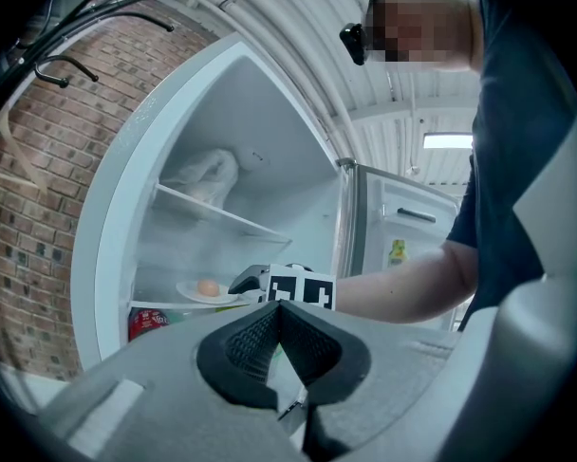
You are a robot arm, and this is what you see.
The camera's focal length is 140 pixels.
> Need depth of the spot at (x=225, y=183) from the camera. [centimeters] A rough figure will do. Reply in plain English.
The distance from the camera to the spot at (x=225, y=183) is 38 centimeters.
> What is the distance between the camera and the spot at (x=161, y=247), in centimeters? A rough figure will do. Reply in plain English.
The range from the camera to the spot at (x=161, y=247) is 38 centimeters.
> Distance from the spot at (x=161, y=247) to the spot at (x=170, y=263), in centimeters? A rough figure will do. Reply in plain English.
Between the spot at (x=170, y=263) and the spot at (x=161, y=247), the distance is 6 centimeters.
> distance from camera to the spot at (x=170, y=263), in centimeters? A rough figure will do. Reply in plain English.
The spot at (x=170, y=263) has a depth from the camera of 40 centimeters.
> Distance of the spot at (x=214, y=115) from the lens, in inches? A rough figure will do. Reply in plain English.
The z-distance from the camera to the spot at (x=214, y=115) is 10 inches.
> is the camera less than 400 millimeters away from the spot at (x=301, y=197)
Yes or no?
no
